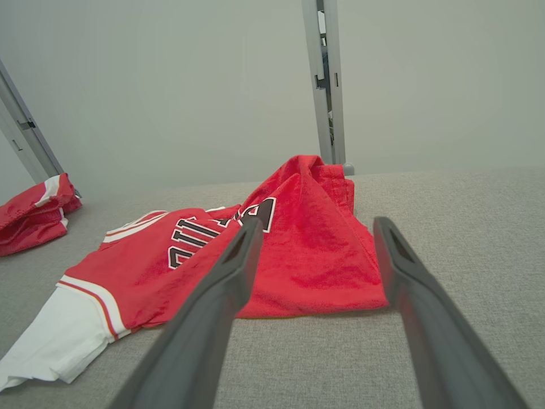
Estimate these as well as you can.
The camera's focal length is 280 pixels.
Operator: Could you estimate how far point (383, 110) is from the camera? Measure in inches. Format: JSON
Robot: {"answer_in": 29.9}
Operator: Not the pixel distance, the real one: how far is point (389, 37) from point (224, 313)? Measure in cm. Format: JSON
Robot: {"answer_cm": 80.3}
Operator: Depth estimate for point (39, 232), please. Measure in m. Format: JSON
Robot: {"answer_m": 0.492}
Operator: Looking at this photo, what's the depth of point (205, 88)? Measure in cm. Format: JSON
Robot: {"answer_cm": 85.8}
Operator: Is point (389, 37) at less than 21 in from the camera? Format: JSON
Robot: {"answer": false}
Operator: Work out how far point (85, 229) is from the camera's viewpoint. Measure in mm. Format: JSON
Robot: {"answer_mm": 509}
